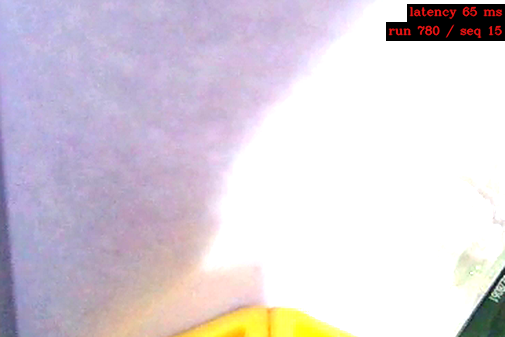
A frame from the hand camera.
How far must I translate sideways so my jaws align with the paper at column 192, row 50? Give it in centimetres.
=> Best guess: 0.9 centimetres left.
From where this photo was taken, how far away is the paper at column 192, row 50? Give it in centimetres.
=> Around 6.0 centimetres.
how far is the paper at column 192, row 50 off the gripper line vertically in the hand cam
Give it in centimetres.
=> Just 5.4 centimetres up.
